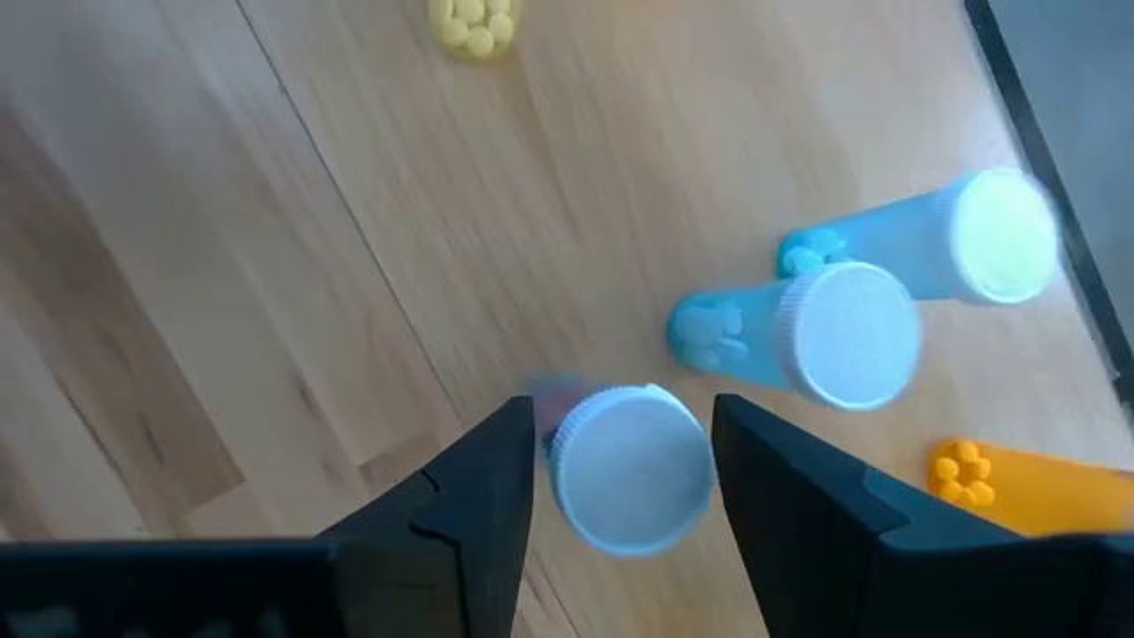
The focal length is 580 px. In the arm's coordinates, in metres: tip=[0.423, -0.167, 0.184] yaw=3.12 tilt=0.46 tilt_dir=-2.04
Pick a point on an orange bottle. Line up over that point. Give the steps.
Orange bottle: pixel (1037, 479)
Where the gripper would land: (634, 416)
Gap right in the image ~ 0.123 m
Gap up in the image ~ -0.022 m
Image right, in the arm's axes = (cos(yaw), sin(yaw)) = (cos(3.12), sin(3.12)) = (-1.000, 0.022)
Image up, in the arm's axes = (-sin(yaw), cos(yaw)) = (-0.022, -1.000)
Move = gap right * image right + gap up * image up = 0.123 * (-1.000, 0.022) + (-0.022) * (-0.022, -1.000) = (-0.123, 0.025) m
Target = tip + move = (0.423, -0.167) + (-0.123, 0.025) = (0.300, -0.142) m
Distance to move = sqrt((-0.123)**2 + 0.025**2) = 0.126 m
Already lined up (within 0.02 m)? 0.126 >= 0.02, so no
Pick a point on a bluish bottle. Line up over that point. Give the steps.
Bluish bottle: pixel (624, 466)
Where the gripper would land: (634, 416)
Gap right in the image ~ -0.005 m
Gap up in the image ~ -0.007 m
Image right, in the arm's axes = (cos(yaw), sin(yaw)) = (cos(3.12), sin(3.12)) = (-1.000, 0.022)
Image up, in the arm's axes = (-sin(yaw), cos(yaw)) = (-0.022, -1.000)
Move = gap right * image right + gap up * image up = -0.005 * (-1.000, 0.022) + (-0.007) * (-0.022, -1.000) = (0.005, 0.007) m
Target = tip + move = (0.423, -0.167) + (0.005, 0.007) = (0.428, -0.160) m
Distance to move = sqrt(0.005**2 + 0.007**2) = 0.009 m
Already lined up (within 0.02 m)? 0.009 < 0.02, so yes
